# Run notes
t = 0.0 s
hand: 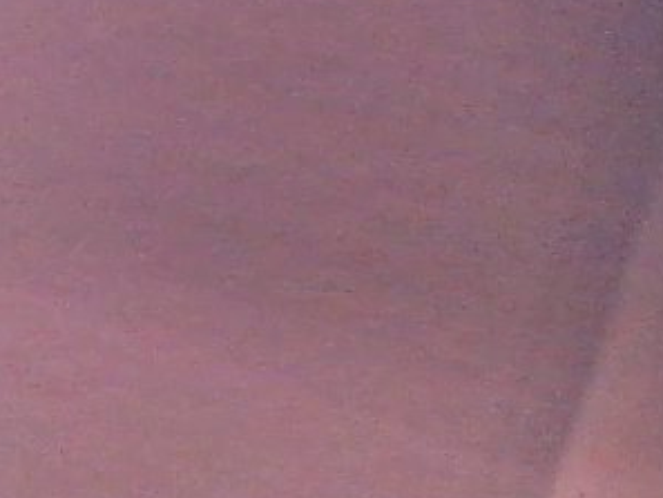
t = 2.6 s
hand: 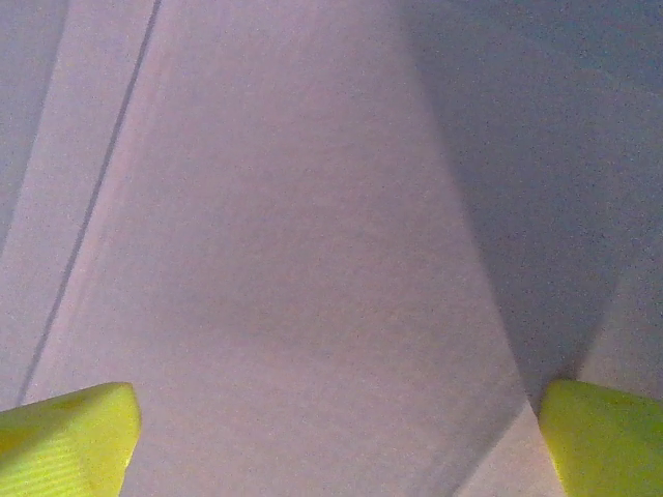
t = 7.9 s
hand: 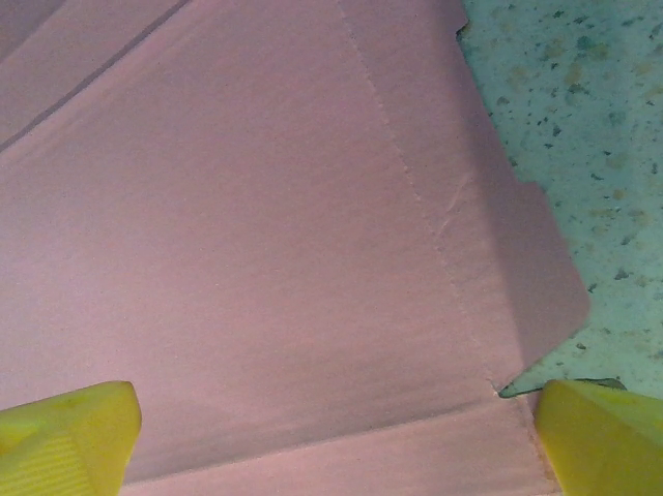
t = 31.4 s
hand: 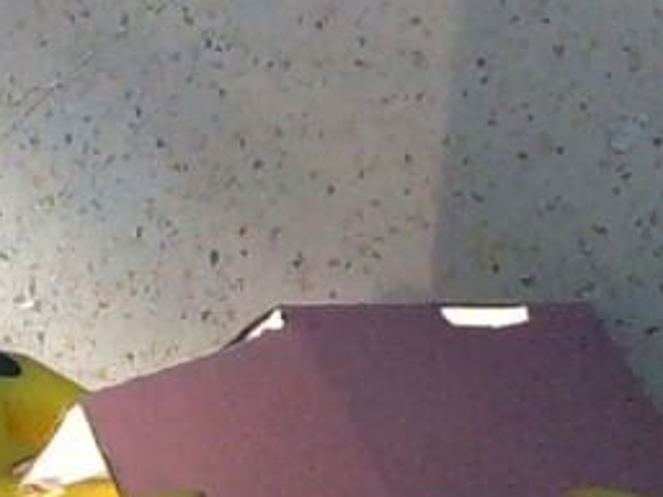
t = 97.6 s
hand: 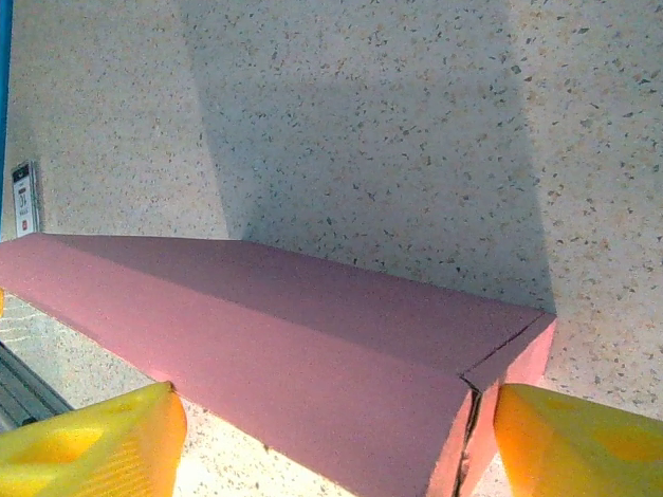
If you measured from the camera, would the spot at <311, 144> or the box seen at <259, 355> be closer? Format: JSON {"result": "box seen at <259, 355>"}
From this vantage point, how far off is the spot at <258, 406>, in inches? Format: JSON {"result_in": 3.2}
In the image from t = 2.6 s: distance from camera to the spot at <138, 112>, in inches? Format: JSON {"result_in": 4.8}
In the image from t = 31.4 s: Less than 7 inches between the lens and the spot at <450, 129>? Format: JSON {"result": false}
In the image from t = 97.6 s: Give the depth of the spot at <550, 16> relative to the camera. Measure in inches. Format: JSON {"result_in": 7.1}
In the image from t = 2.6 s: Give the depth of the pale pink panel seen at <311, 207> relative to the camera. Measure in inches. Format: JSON {"result_in": 4.3}
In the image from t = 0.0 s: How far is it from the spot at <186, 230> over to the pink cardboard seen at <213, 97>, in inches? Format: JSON {"result_in": 0.8}
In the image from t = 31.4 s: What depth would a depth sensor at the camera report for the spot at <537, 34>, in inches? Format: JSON {"result_in": 9.4}
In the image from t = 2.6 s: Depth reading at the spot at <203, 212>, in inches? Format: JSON {"result_in": 4.7}
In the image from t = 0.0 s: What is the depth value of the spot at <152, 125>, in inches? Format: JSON {"result_in": 5.4}
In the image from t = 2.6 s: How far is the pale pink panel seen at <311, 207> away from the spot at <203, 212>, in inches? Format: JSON {"result_in": 1.3}
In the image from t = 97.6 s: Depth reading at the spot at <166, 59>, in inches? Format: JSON {"result_in": 13.3}
